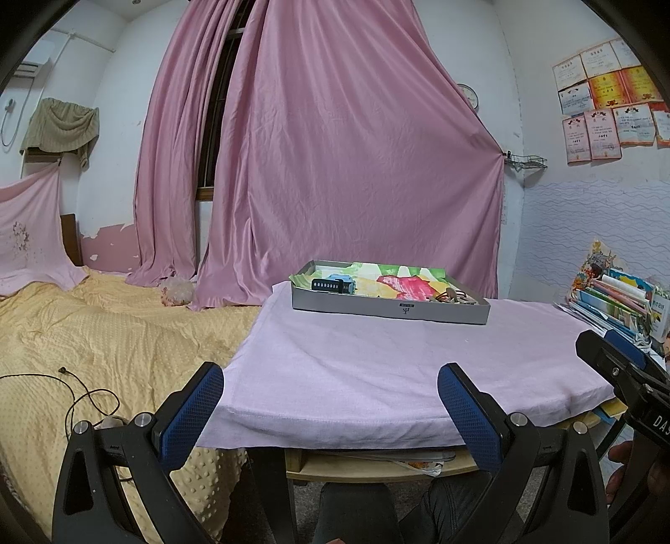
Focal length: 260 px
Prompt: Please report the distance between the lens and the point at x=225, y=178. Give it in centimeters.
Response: Approximately 107.9 centimeters

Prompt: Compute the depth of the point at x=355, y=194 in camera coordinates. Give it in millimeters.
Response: Approximately 1164 millimeters

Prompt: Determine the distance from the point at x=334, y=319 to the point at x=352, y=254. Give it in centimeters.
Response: Approximately 87.8 centimeters

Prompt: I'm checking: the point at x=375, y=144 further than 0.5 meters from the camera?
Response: Yes

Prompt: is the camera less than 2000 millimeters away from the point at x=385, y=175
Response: Yes

